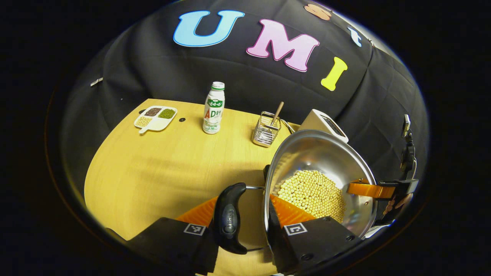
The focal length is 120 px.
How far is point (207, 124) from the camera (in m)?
0.40
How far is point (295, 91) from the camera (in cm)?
64.2
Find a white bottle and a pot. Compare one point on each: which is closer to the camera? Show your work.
White bottle: at (213, 109), depth: about 35.8 cm
Pot: at (318, 168), depth: about 22.9 cm
Compare the depths: 22.9 < 35.8
Closer to the camera: pot
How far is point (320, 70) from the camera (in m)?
0.53
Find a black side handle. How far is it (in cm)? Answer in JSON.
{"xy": [230, 218], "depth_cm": 7.9}
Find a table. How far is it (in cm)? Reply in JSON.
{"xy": [153, 172], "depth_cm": 25.1}
